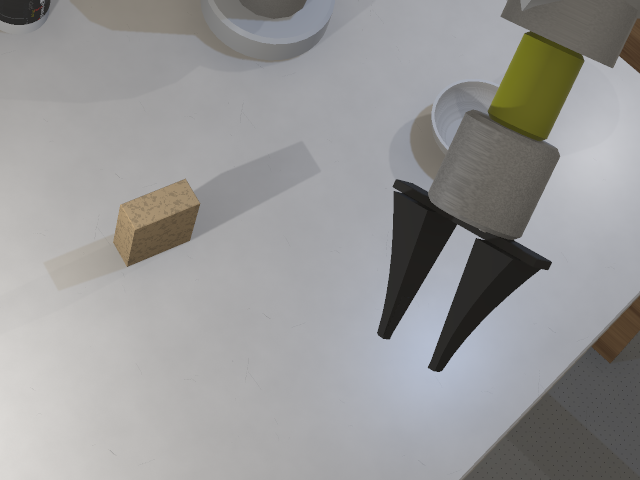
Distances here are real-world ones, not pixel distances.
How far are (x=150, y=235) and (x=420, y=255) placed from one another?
431mm

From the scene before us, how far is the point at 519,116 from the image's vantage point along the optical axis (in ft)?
3.20

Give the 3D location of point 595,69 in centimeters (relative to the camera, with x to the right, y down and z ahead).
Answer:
(27.7, -17.1, 164.0)

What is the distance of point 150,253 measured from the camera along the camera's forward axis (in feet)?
4.70

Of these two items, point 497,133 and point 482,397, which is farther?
point 482,397

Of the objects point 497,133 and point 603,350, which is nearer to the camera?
point 497,133

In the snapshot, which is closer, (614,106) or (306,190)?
(306,190)

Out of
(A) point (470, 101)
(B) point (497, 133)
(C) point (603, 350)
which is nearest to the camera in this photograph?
(B) point (497, 133)

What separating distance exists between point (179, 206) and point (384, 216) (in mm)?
215

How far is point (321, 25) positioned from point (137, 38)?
6.90 inches

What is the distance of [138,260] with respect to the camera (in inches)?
56.40

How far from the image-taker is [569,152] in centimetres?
158.6

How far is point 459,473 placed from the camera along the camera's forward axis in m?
1.40

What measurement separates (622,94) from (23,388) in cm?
67.0

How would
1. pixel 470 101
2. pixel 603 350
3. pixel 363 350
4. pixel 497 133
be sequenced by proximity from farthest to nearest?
pixel 603 350
pixel 470 101
pixel 363 350
pixel 497 133

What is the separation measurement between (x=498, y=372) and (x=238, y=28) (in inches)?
15.87

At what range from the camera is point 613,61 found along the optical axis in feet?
3.19

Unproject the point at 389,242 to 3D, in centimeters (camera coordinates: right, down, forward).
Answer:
(6.4, 0.2, 149.8)

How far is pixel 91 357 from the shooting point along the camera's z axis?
1386 millimetres

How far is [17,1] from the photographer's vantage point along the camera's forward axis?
1.48 meters

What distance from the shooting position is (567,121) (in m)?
1.60

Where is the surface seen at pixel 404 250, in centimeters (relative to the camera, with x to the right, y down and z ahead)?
(5.3, 0.7, 101.8)

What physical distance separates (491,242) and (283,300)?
0.48 m
